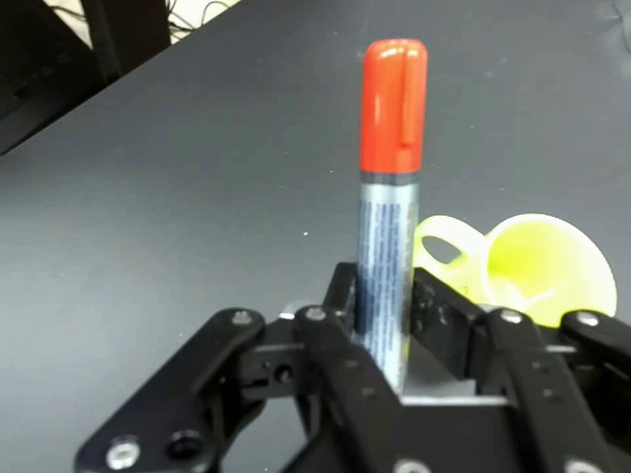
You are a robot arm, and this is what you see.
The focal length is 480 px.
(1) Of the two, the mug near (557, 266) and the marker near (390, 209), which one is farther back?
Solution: The mug
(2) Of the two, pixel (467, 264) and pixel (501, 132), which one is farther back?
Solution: Pixel (501, 132)
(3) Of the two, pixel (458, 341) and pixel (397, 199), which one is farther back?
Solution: Pixel (397, 199)
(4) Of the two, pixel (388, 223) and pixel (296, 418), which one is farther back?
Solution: Pixel (388, 223)
